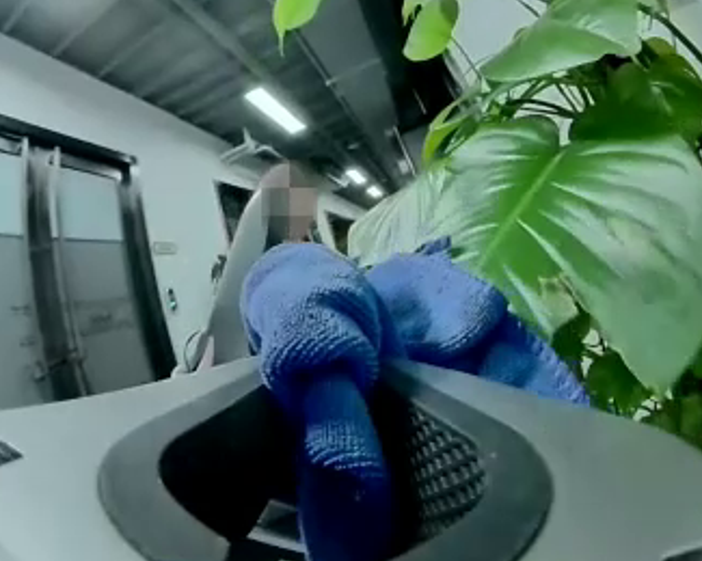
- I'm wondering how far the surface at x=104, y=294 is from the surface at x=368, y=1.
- 3.29 m.
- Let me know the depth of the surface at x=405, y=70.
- 3.30 m.
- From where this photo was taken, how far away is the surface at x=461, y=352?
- 0.12 m.
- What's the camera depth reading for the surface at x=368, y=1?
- 2.16 m.
